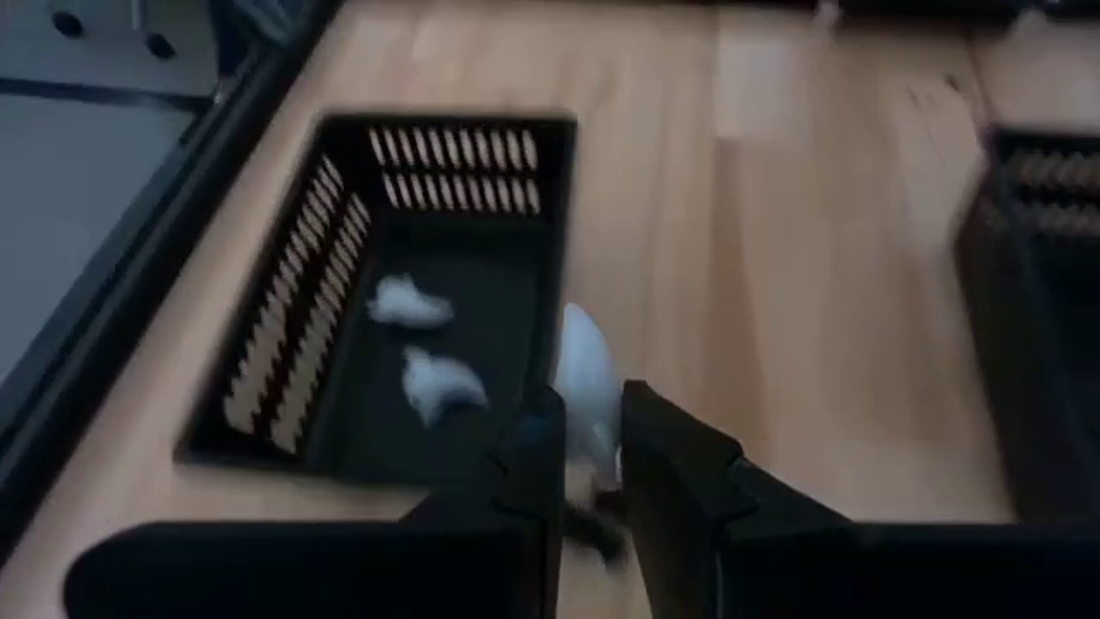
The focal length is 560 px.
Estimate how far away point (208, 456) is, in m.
0.17
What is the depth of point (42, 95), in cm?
157.0
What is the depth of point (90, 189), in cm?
136.9
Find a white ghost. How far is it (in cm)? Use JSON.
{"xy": [406, 308], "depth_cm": 23.9}
